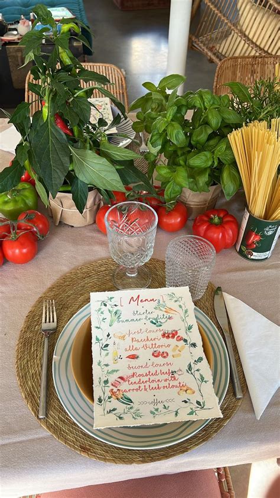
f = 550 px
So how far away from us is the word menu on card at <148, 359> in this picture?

844 millimetres or so.

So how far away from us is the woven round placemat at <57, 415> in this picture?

806 millimetres or so.

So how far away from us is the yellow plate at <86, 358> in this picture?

859 millimetres or so.

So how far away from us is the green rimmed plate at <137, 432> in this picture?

780 millimetres or so.

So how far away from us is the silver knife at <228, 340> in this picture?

892 millimetres or so.

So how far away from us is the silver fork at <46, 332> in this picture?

895 millimetres or so.

